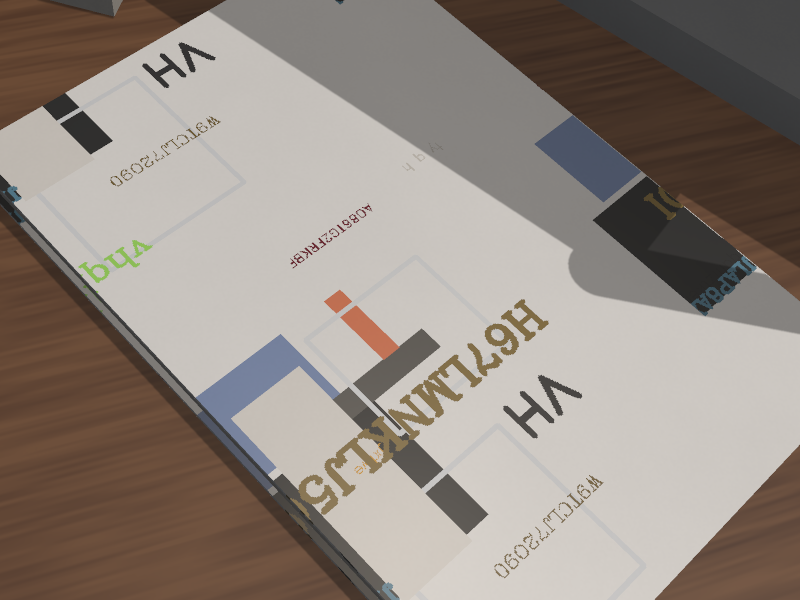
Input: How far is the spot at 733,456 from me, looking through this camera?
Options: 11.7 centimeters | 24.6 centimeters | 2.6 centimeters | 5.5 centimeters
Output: 24.6 centimeters
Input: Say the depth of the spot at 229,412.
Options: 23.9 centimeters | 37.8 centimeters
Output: 23.9 centimeters
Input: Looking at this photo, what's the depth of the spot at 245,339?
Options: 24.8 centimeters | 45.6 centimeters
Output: 24.8 centimeters
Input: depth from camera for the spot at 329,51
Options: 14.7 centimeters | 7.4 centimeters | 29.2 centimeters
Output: 29.2 centimeters
